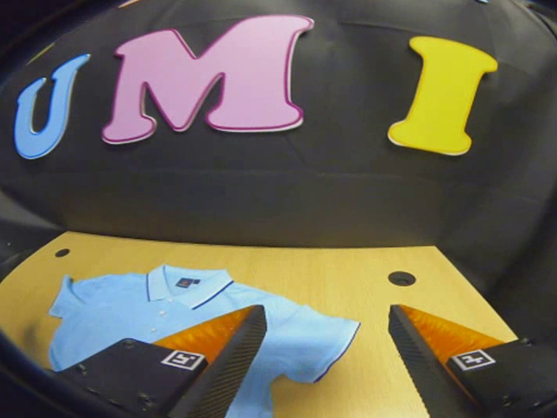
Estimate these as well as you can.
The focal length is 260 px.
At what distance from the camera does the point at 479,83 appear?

12.3 inches

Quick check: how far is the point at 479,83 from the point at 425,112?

6.1 inches

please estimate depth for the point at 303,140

16.6 inches

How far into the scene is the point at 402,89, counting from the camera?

14.0 inches

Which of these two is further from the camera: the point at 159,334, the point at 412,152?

the point at 412,152

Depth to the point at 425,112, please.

14.6 inches

